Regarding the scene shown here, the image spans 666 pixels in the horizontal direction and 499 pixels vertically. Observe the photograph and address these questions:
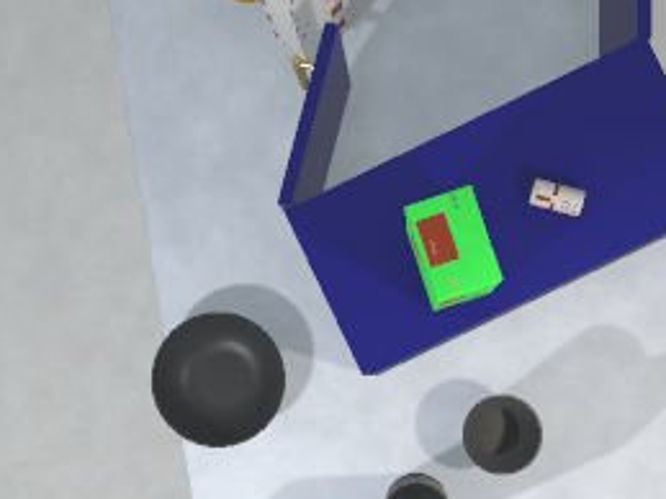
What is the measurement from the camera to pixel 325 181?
4.988 ft

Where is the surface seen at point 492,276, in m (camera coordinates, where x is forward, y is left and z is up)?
(1.073, -0.137, -0.023)

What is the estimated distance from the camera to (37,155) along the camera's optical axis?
223.2cm

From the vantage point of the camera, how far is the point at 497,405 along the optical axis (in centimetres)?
146.0

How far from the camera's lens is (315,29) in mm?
1424

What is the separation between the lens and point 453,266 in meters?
1.08

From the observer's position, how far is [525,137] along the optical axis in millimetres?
1254

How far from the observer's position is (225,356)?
59.47 inches

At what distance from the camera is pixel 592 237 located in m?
1.24

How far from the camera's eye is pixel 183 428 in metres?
1.48

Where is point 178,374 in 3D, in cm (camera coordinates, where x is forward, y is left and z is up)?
(150.4, 18.6, -15.1)
